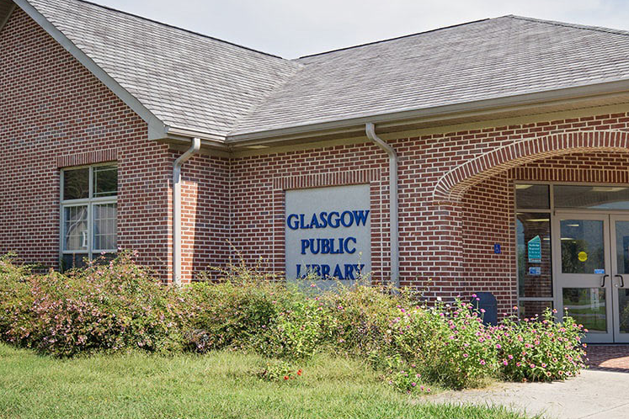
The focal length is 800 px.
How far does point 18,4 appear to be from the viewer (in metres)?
16.4

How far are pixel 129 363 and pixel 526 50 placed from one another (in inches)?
298

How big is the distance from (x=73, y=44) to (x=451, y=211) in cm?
759

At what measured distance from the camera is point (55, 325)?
36.8ft

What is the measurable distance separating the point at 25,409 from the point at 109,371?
2.06 m

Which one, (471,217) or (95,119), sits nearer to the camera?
(471,217)

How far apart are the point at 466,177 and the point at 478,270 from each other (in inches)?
67.3

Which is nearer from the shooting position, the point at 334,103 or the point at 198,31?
the point at 334,103

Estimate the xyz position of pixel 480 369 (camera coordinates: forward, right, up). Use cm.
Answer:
(873, 183, -177)

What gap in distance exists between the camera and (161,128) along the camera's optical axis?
12.9 m

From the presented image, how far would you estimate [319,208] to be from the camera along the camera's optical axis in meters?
13.1

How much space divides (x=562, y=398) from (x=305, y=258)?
6.09 m

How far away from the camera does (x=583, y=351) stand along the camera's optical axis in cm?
988

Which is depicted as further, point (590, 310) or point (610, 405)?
point (590, 310)

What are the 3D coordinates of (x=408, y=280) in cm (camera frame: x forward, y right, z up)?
(1168, 139, -104)

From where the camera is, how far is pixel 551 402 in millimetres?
7701

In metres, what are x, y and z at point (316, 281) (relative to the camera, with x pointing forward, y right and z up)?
(13.01, 0.06, -1.15)

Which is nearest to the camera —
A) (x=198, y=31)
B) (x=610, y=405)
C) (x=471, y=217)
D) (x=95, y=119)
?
(x=610, y=405)

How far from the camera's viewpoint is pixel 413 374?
8.53m

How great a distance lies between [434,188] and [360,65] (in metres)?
5.68

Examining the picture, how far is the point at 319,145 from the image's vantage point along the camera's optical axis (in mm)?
13066

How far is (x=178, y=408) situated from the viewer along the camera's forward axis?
7285 millimetres

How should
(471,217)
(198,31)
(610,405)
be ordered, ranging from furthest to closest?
(198,31), (471,217), (610,405)
